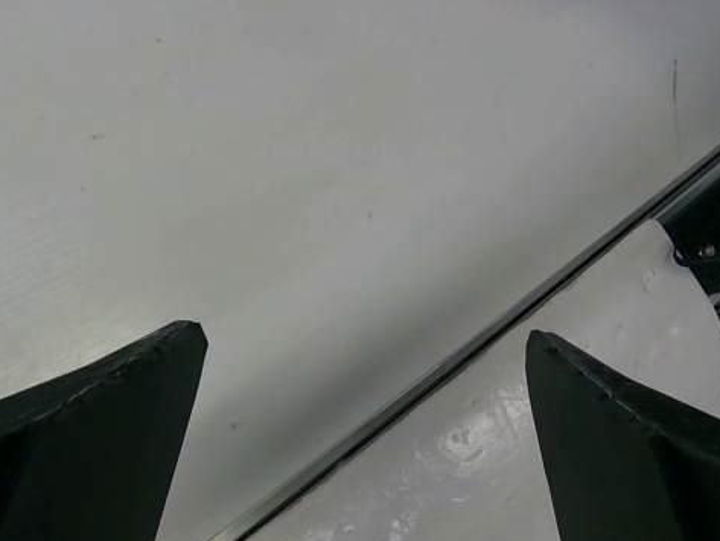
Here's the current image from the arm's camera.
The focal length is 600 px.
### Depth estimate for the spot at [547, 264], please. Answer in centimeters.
~44.0 cm

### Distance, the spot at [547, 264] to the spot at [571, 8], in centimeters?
~22.6 cm

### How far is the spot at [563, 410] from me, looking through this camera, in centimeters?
~11.4 cm

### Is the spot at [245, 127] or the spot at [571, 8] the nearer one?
the spot at [245, 127]

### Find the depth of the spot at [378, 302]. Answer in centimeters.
~39.9 cm

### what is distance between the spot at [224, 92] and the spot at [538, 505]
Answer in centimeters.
~34.7 cm

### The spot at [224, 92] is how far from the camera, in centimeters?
~39.7 cm

